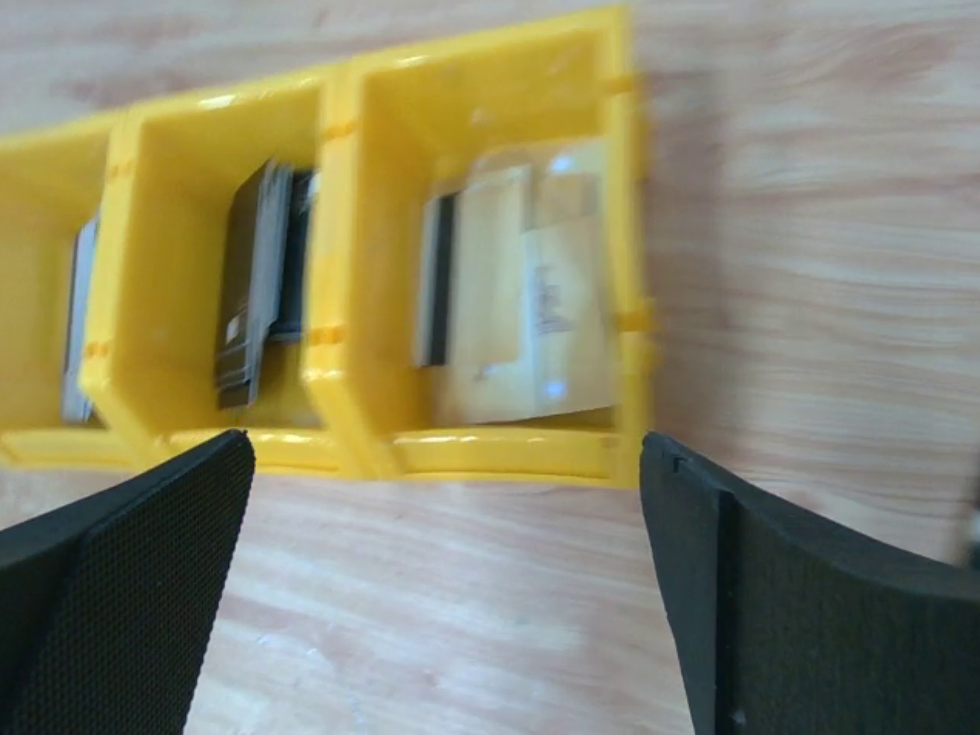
Question: Does the yellow plastic three-compartment bin seen at (389, 117) appear on the left or right relative to the tool tip? Reply in plain English.
Answer: The side of the gripper that the yellow plastic three-compartment bin seen at (389, 117) is on is the left.

Question: If the gripper moves 10 in in the direction it points, is it still short of the yellow plastic three-compartment bin seen at (389, 117), or not? (yes/no)
Answer: No.

